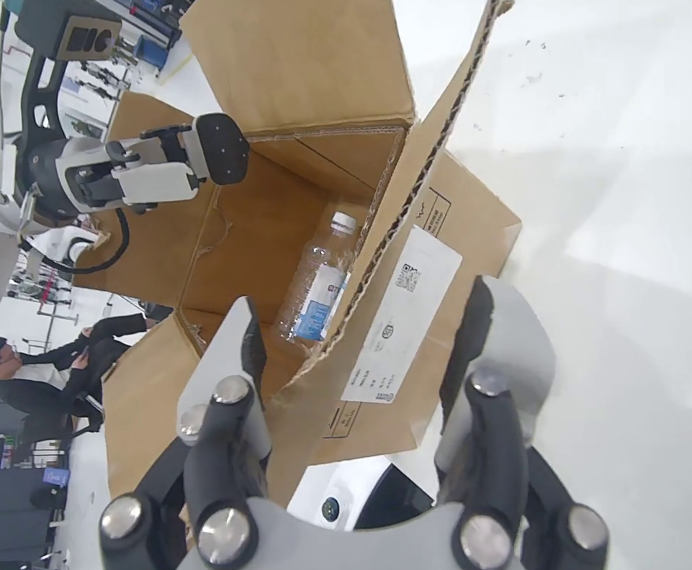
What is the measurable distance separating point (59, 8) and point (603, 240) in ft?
1.265

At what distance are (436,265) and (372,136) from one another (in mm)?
96

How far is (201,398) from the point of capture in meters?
0.087

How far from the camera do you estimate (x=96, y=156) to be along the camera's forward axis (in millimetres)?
242

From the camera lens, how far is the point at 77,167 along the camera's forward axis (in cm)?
24.2

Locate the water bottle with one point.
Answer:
(318,289)

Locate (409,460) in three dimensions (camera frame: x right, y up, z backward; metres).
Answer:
(0.056, -0.161, -0.304)

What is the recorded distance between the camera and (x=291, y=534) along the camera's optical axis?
2.20 inches

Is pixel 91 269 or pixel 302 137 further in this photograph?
pixel 91 269

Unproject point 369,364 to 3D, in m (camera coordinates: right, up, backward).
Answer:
(0.013, -0.052, -0.224)

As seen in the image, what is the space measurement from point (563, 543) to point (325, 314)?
36.1 centimetres

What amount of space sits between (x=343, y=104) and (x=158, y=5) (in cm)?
608.6

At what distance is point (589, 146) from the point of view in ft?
0.834

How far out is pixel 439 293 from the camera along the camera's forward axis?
0.240 m

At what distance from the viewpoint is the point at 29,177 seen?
0.837 ft

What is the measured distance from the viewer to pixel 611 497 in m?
0.189

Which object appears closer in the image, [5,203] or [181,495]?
[181,495]

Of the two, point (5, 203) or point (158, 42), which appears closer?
point (5, 203)
